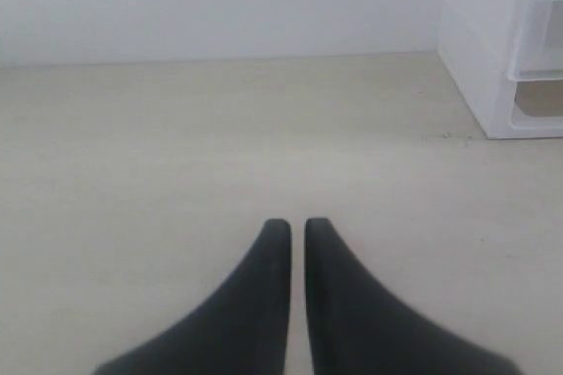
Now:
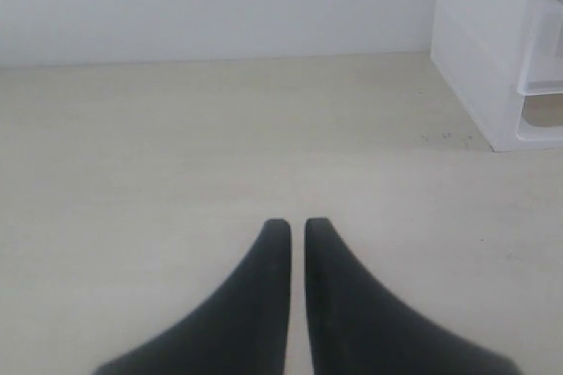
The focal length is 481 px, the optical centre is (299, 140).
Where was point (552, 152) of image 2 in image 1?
[546, 140]
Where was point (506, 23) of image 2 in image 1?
[497, 14]
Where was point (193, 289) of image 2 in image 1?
[198, 290]
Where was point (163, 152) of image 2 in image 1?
[161, 155]
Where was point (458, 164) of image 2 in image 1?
[454, 155]
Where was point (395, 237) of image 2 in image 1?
[395, 231]
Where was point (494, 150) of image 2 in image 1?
[489, 140]
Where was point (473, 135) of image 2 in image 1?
[468, 126]
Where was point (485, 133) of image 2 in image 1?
[479, 124]
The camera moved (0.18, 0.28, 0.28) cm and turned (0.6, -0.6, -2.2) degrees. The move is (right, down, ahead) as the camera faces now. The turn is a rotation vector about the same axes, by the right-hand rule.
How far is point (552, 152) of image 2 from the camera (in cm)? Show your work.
Match in image 1: (546, 140)
Lens distortion: small
With the camera's turn undone = (546, 140) rotated by (-0.6, 0.6, 2.2) degrees = (552, 155)
Shift in y = 155 − 152 = 3 px, too small to triangulate
Estimated depth ≈ 45.9 cm
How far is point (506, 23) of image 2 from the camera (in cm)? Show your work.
Match in image 1: (497, 14)
Lens distortion: small
With the camera's turn undone = (497, 14) rotated by (-0.6, 0.6, 2.2) degrees = (507, 27)
Shift in y = 27 − 23 = 4 px, too small to triangulate
Estimated depth ≈ 42.8 cm
